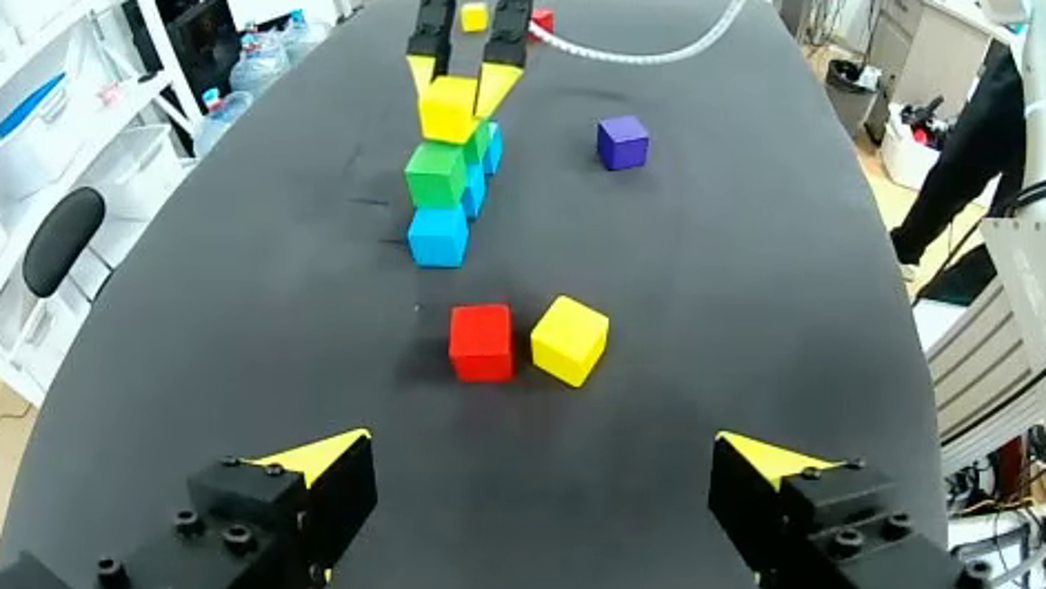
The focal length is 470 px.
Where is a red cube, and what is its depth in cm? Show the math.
Pixel: (483, 345)
Endpoints: (481, 305), (481, 381)
Apparent size = 381 - 305 = 76 px
Real size ≈ 4.0 cm
Distance from the camera = focal length × real size / apparent size = 470 × 4.0 / 76 = 24.7 cm
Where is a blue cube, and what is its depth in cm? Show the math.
Pixel: (438, 236)
Endpoints: (438, 207), (438, 265)
Apparent size = 265 - 207 = 58 px
Real size ≈ 3.7 cm
Distance from the camera = focal length × real size / apparent size = 470 × 3.7 / 58 = 30.0 cm
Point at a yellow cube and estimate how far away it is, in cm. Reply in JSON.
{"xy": [567, 341], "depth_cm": 22.9}
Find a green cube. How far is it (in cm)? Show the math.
Pixel: (438, 163)
Endpoints: (435, 143), (435, 205)
Apparent size = 205 - 143 = 62 px
Real size ≈ 4.0 cm
Distance from the camera = focal length × real size / apparent size = 470 × 4.0 / 62 = 30.3 cm
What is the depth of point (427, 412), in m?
0.238
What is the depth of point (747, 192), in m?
0.340
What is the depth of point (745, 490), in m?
0.085
